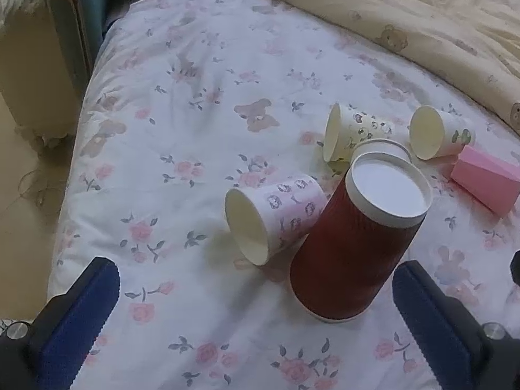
If someone named the wrong side of the Hello Kitty cup at (268, 217) for the red ribbed paper cup at (376, 209) from the camera's view, which side would a correction say: left or right?
Right.
Which side of the Hello Kitty cup at (268, 217), right or left in the camera view, faces away from the red ribbed paper cup at (376, 209)?
Left.
